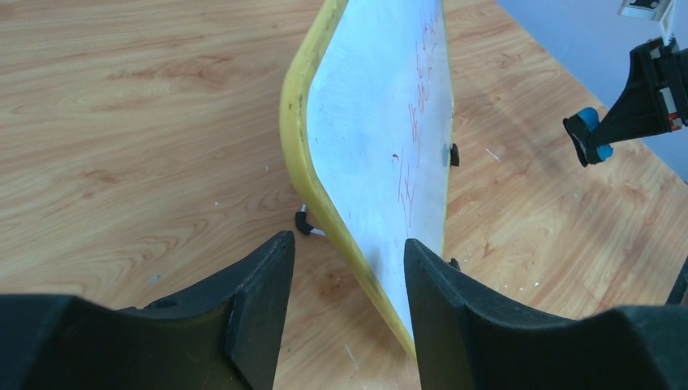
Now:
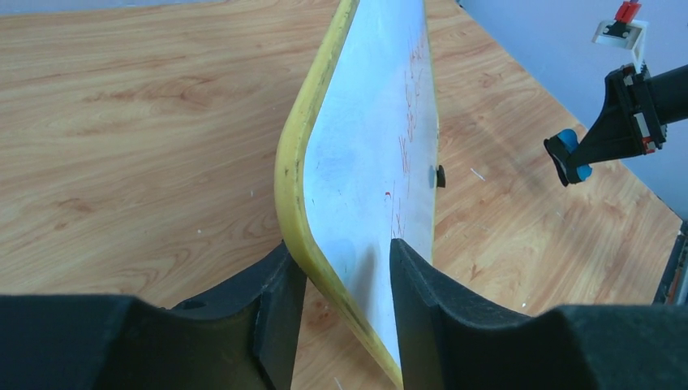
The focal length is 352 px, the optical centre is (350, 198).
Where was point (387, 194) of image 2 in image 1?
[395, 156]
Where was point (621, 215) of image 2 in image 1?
[643, 199]
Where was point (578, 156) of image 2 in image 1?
[598, 135]
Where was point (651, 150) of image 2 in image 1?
[677, 127]
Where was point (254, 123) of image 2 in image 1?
[269, 101]
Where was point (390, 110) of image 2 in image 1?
[399, 76]
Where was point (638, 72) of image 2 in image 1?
[666, 44]
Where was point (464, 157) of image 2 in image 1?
[479, 137]
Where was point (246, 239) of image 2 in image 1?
[261, 211]
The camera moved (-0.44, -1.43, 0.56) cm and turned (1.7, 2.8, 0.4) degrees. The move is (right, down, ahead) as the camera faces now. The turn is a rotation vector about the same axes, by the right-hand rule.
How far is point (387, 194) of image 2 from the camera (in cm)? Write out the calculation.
Same point in image 1: (395, 156)
Lens distortion: small
Corrected for the turn = (395, 156) rotated by (-1.7, -2.8, -0.4) degrees = (377, 166)
Shift in y = 166 − 194 = -28 px
Pixels from centre = 166 − 198 = -32 px
Depth = (focal length × move down − pixels from centre × move ahead) / shift = (352 × (-1.43) − (-32) × 0.56) / (-28) = (-503.36 − (-17.92)) / (-28) = -485.44 / (-28) = 17.3 cm
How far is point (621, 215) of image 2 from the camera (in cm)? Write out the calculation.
Same point in image 1: (643, 199)
Lens distortion: small
Corrected for the turn = (643, 199) rotated by (-1.7, -2.8, -0.4) degrees = (615, 207)
Shift in y = 207 − 215 = -8 px, too small to triangulate
Depth by eye ≈ 58.8 cm
